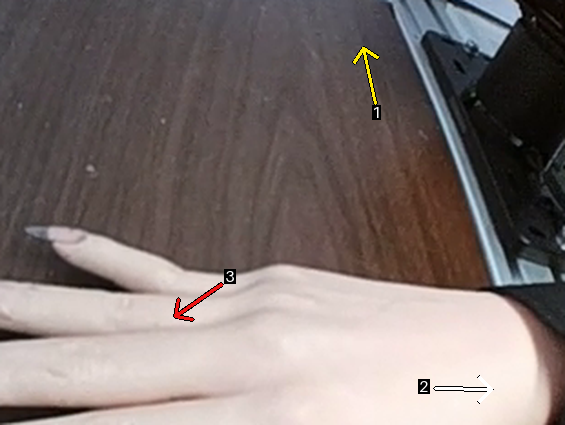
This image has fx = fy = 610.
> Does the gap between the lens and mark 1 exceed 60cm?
no
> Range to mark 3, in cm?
approximately 15.3cm
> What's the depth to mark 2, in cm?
approximately 16.1cm
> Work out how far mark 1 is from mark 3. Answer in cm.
approximately 26.1cm
